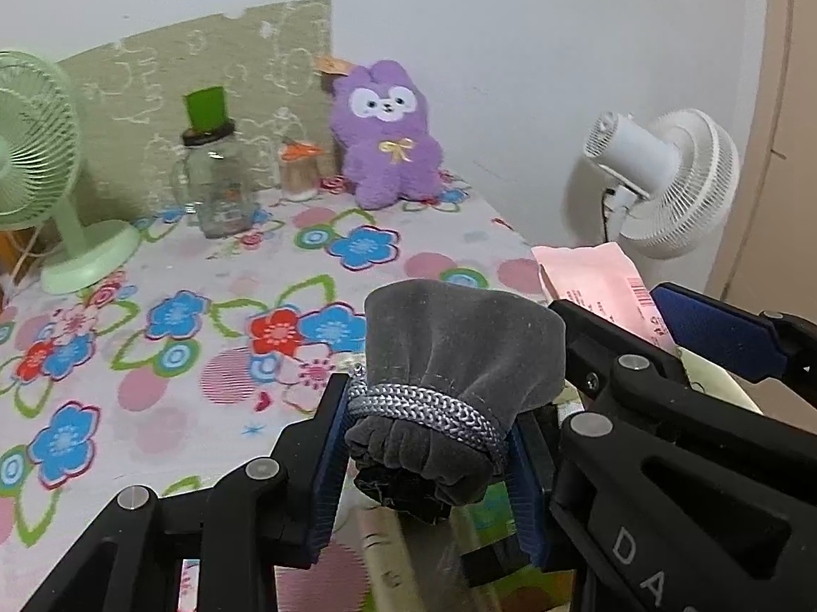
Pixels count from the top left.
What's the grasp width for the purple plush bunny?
~11.7 centimeters.

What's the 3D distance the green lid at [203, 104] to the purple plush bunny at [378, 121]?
~22.6 centimeters.

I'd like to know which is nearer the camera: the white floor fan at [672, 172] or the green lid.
The green lid.

